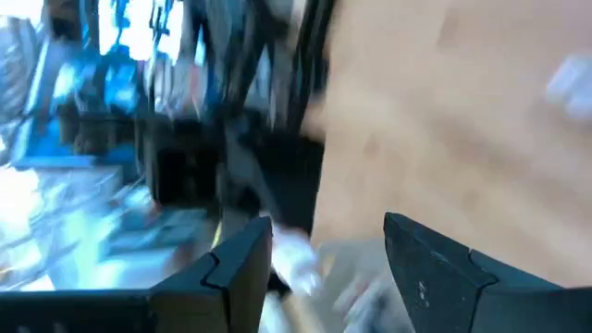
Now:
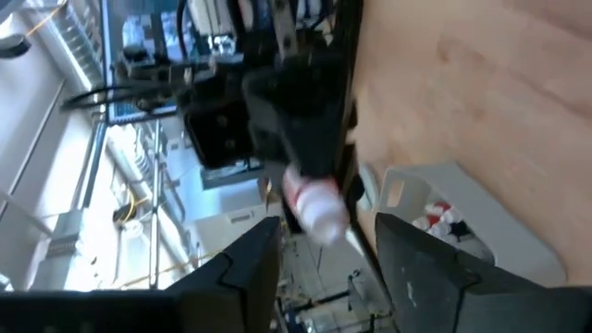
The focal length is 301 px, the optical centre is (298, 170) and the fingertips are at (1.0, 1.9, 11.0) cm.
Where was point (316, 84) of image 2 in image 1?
[297, 154]
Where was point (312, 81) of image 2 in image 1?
[294, 152]
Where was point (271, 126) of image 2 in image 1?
[247, 174]
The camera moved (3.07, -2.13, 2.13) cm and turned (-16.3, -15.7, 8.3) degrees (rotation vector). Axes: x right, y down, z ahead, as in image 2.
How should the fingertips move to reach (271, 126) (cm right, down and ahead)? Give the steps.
Match in image 1: (247, 174)
Lens distortion: small
Corrected for the turn = (247, 174) rotated by (16.3, 15.7, -8.3) degrees = (325, 88)
Shift in x = 325 - 271 = 54 px
Pixels from centre = 325 - 298 = 27 px
Depth = (focal length * move right - pixels from centre * move ahead) / shift = (301 * 3.07 - 27 * 2.13) / 54 = (924.07 - 57.51) / 54 = 866.56 / 54 = 16.0 cm
Right of the camera = (x - centre x) * depth / focal length = (271 - 298) * 16.0 / 301 = -1.4 cm
Down from the camera = (y - centre y) * depth / focal length = (126 - 170) * 16.0 / 301 = -2.3 cm
From the fingertips = (right, down, depth) - fingertips = (-1.4, -2.3, 16.0) - (1.0, 1.9, 11.0) = (-2.4, -4.2, 5.0) cm
Would closing now pinch that exact spot? no
